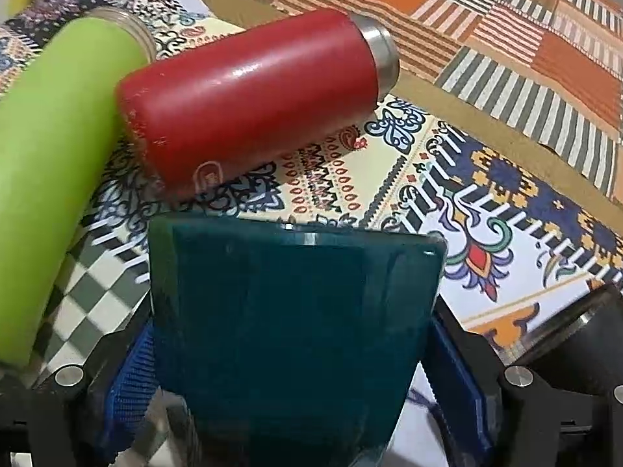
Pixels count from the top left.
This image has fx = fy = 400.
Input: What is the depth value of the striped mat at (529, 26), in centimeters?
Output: around 59.8 centimeters
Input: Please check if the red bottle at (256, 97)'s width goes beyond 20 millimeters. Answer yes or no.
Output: yes
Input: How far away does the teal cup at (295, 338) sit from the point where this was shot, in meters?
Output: around 0.086 meters
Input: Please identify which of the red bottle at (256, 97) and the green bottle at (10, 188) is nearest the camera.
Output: the green bottle
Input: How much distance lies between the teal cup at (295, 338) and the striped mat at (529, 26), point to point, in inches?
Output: around 29.9 inches
